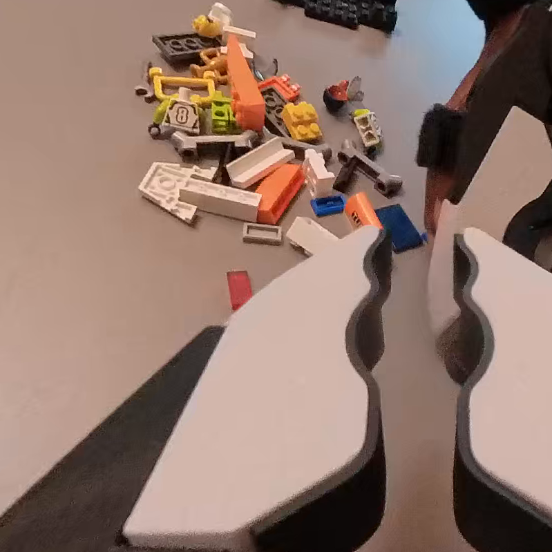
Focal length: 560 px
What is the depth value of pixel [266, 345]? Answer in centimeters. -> Approximately 9.3cm.
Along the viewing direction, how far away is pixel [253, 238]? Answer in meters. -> Its depth is about 0.246m.
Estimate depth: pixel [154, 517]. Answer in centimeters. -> It's about 7.0cm away.
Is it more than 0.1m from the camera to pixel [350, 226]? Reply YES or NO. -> YES
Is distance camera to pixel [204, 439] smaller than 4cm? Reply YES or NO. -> NO
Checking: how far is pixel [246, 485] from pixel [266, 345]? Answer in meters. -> Close to 0.026m.
